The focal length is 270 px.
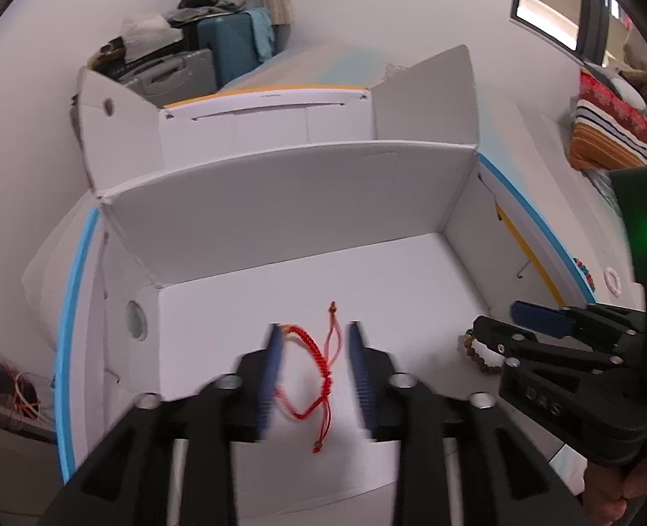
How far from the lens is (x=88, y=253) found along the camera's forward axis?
0.12 m

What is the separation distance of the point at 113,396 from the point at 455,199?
0.34 meters

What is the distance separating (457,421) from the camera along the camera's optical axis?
0.06m

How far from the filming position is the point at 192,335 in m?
0.21

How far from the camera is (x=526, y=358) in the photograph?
0.10 metres

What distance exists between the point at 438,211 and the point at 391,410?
0.821 feet

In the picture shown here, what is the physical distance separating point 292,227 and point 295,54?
1.00m

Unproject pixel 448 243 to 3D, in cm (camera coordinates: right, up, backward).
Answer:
(14.9, 2.4, -29.4)

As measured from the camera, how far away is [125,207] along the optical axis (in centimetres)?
15.5

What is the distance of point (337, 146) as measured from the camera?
183 millimetres

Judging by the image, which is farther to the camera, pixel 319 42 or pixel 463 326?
pixel 319 42

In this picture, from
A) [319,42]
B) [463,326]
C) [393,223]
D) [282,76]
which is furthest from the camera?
[319,42]

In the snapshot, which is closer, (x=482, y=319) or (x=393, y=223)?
(x=482, y=319)

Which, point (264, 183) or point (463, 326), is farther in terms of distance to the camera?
point (463, 326)

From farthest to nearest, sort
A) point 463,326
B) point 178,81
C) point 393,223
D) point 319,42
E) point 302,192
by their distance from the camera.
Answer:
point 319,42 > point 178,81 > point 393,223 > point 463,326 > point 302,192

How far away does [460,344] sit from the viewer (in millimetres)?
220

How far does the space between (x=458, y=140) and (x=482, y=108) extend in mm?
741

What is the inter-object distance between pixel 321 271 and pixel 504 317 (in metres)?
0.19

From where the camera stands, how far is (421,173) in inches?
8.81

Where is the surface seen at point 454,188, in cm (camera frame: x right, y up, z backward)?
(13.7, 7.8, -24.9)

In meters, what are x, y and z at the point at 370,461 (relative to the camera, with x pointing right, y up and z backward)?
(0.038, -0.149, -0.160)

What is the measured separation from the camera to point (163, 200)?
16.6 centimetres

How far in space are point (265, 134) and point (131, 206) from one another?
0.856 ft
